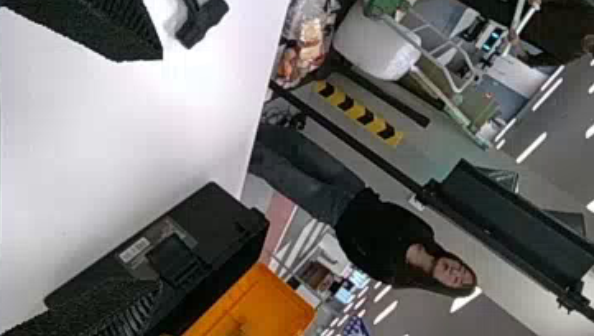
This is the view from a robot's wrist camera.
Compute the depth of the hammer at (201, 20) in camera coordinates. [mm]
The hammer at (201, 20) sits about 406 mm away.
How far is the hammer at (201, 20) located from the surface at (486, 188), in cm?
Estimated: 168.0 cm.
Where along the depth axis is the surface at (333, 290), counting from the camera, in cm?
It's roughly 927.9 cm from the lens.
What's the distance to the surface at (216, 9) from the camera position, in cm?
I'd estimate 41.2 cm.
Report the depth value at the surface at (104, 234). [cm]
Its depth is about 54.2 cm.
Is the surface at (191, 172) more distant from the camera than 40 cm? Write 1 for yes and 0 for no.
1
